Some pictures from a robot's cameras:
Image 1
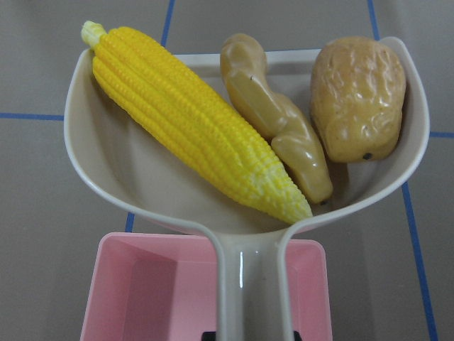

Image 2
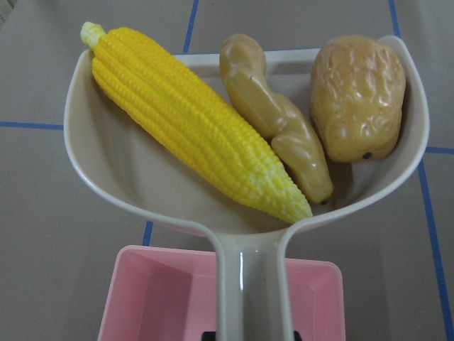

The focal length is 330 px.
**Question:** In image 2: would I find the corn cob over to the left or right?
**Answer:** left

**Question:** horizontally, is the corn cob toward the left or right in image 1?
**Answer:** left

